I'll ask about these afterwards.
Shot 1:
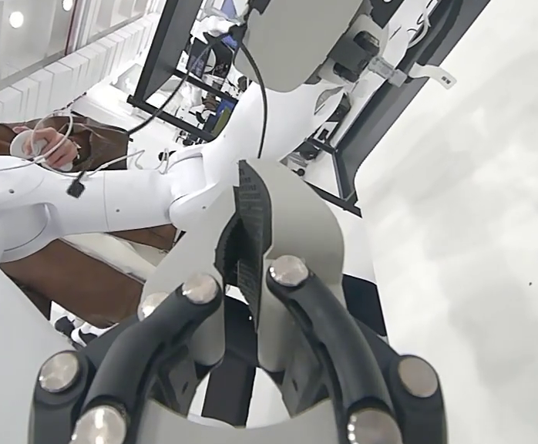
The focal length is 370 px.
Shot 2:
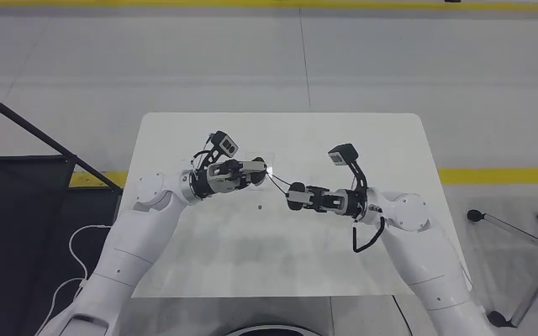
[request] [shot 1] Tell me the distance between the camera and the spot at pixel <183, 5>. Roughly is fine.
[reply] 32 inches
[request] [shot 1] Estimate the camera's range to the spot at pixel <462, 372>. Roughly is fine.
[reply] 13 inches
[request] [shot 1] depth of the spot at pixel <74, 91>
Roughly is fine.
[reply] 179 inches
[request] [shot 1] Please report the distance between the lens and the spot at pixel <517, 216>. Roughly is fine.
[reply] 13 inches
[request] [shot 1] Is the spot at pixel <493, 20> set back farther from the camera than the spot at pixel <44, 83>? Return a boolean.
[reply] false
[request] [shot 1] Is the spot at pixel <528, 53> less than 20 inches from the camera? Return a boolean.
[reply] true
